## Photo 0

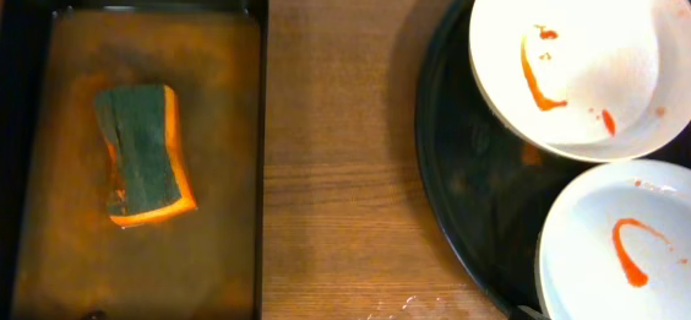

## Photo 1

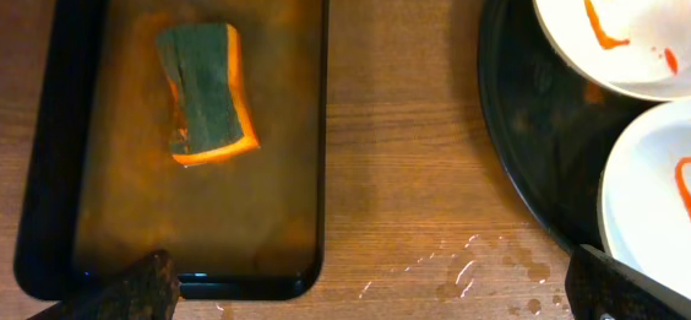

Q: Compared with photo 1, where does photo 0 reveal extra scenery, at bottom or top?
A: Top
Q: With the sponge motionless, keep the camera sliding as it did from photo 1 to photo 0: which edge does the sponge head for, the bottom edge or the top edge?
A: The bottom edge
